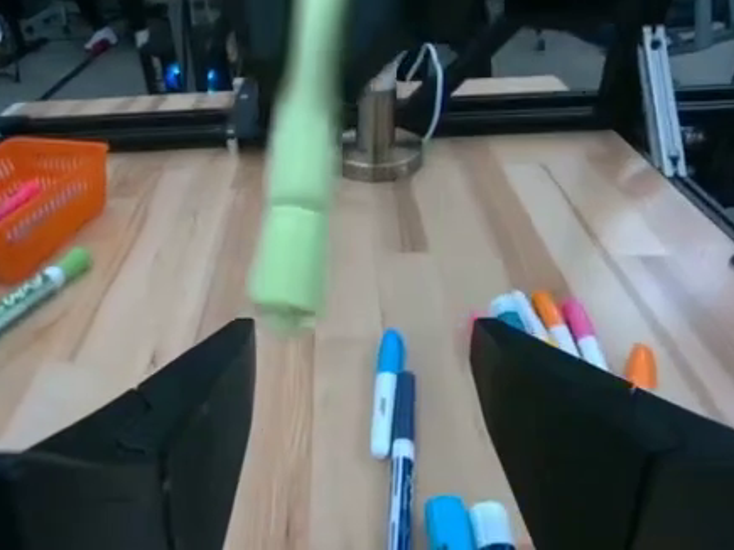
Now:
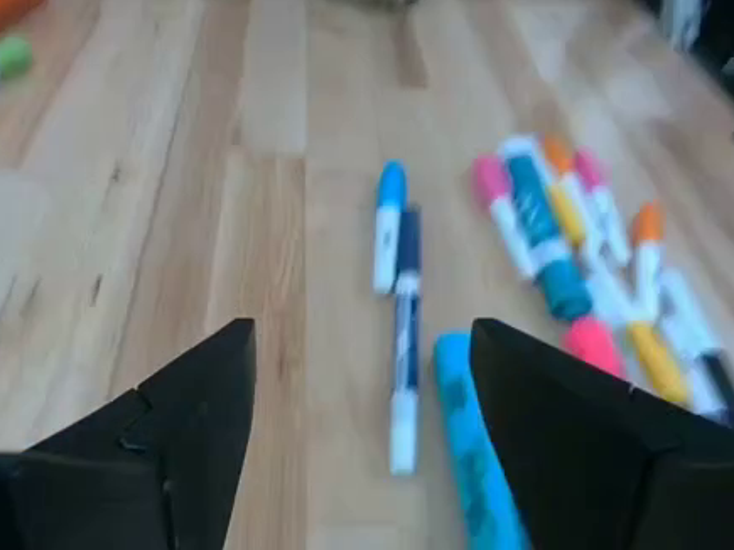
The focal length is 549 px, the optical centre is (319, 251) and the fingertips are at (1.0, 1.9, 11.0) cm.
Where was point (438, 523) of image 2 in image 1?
out of view
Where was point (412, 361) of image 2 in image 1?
[403, 526]
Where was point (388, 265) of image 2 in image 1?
[384, 430]
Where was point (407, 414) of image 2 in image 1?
out of view
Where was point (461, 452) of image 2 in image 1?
out of view
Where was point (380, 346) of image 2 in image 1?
[376, 511]
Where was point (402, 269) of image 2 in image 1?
[397, 433]
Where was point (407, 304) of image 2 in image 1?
[400, 469]
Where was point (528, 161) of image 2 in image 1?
[517, 315]
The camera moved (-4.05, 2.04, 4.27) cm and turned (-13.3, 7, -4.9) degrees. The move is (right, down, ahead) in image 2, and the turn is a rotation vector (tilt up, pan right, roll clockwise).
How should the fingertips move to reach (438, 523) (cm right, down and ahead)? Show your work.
Match in image 1: out of view, so can't triangulate
Estimated depth ≈ 19.0 cm
Right of the camera = (x - centre x) * depth / focal length = (438 - 319) * 19.0 / 549 = 4.1 cm
Down from the camera = (y - centre y) * depth / focal length = (523 - 251) * 19.0 / 549 = 9.4 cm
From the fingertips = (right, down, depth) - fingertips = (4.1, 9.4, 19.0) - (1.0, 1.9, 11.0) = (3.1, 7.5, 8.0) cm
Between the fingers? no
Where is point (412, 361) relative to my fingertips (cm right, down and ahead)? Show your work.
Match in image 1: (403, 526)
Lens distortion: small
Corrected for the turn = (403, 526) rotated by (13.3, -7, 4.9) degrees = (315, 382)
Shift in x = 315 - 412 = -97 px
Pixels from centre = 315 - 319 = -4 px
Depth = (focal length * move right - pixels from centre * move ahead) / shift = (549 * (-4.05) - (-4) * 4.27) / (-97) = (-2223.45 - (-17.08)) / (-97) = -2206.37 / (-97) = 22.7 cm
Right of the camera = (x - centre x) * depth / focal length = (412 - 319) * 22.7 / 549 = 3.8 cm
Down from the camera = (y - centre y) * depth / focal length = (361 - 251) * 22.7 / 549 = 4.5 cm
From the fingertips = (right, down, depth) - fingertips = (3.8, 4.5, 22.7) - (1.0, 1.9, 11.0) = (2.8, 2.6, 11.7) cm
Between the fingers? no
